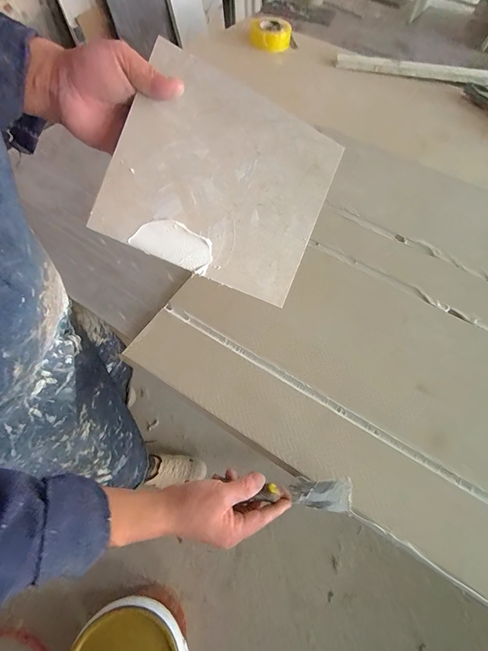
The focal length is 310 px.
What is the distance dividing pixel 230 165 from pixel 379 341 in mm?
361

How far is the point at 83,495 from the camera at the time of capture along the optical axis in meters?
0.33

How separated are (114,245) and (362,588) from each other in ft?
4.12

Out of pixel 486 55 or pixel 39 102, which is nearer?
pixel 39 102

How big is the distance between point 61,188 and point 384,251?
0.67 meters

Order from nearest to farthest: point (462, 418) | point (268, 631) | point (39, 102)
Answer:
point (39, 102) < point (462, 418) < point (268, 631)

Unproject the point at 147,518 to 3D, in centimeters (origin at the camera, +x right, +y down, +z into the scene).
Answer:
(-10.6, 21.1, 34.0)

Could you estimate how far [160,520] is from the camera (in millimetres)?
342

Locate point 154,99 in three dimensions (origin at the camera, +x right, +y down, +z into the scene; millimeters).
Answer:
(-88, -223, 307)

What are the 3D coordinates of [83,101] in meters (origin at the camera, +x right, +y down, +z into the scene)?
(-0.158, -0.220, 0.305)

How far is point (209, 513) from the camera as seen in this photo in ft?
1.15

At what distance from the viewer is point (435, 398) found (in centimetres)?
47.5

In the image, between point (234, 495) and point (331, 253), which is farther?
point (331, 253)

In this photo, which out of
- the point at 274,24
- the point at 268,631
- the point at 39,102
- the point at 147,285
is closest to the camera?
the point at 39,102

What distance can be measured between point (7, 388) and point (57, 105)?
0.970 ft

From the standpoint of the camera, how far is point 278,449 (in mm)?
428

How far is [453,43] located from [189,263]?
1382mm

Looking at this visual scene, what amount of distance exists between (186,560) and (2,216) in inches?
45.25

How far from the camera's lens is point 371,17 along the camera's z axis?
120.3cm

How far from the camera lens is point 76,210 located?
63.8 cm

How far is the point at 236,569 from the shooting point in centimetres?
99.9

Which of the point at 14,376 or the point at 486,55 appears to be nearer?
the point at 14,376

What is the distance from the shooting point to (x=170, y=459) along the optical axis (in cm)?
109.0
